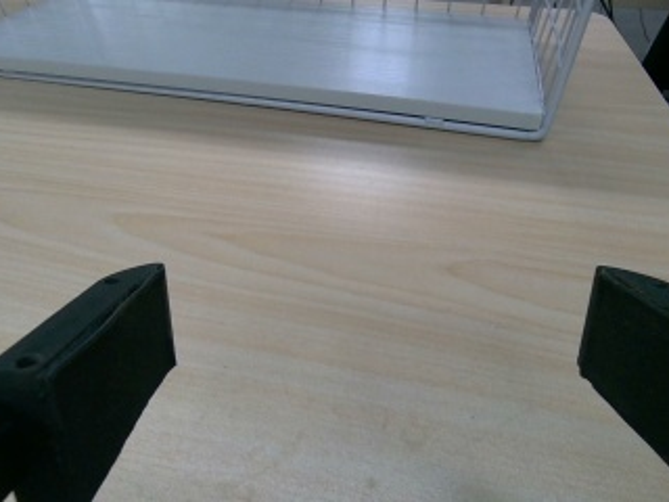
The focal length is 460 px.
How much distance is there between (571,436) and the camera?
0.442 feet

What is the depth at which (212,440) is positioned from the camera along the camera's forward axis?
133 mm

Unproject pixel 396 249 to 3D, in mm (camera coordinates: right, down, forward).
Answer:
(25, 0, 188)

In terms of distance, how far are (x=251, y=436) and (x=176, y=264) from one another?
0.260ft

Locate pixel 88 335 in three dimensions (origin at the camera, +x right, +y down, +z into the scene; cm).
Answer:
(-3.6, 1.2, 6.6)

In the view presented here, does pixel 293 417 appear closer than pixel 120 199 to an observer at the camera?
Yes

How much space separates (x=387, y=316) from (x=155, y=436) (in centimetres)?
8.4

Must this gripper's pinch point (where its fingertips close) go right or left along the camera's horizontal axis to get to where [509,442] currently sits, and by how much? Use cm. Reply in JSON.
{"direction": "right", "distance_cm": 4.3}

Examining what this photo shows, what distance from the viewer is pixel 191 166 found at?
0.230 meters

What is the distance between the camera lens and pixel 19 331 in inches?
6.32

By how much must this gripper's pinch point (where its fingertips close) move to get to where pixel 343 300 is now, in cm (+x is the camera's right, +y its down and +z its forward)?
(-0.5, 1.2, 5.7)

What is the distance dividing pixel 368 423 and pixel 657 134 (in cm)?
23.5

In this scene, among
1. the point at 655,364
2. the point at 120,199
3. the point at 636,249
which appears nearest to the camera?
the point at 655,364

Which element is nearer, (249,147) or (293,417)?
(293,417)

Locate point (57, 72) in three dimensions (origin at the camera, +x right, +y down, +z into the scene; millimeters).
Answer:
(-176, -114, 286)

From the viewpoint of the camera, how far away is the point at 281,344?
157 mm

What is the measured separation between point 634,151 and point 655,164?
0.49 inches

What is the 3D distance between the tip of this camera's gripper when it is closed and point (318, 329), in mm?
54

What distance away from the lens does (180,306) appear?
168mm

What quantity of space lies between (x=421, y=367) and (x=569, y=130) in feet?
0.589

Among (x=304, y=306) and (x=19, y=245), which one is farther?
(x=19, y=245)

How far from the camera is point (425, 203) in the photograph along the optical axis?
20.8cm

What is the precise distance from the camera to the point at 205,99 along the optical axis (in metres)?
0.276

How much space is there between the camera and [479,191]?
0.215 m

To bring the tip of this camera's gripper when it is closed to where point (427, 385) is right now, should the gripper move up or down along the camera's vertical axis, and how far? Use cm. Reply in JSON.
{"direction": "down", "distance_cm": 3.7}

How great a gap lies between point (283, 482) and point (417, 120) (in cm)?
19.6

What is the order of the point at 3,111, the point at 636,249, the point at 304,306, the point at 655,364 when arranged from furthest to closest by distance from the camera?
the point at 3,111 > the point at 636,249 > the point at 304,306 > the point at 655,364
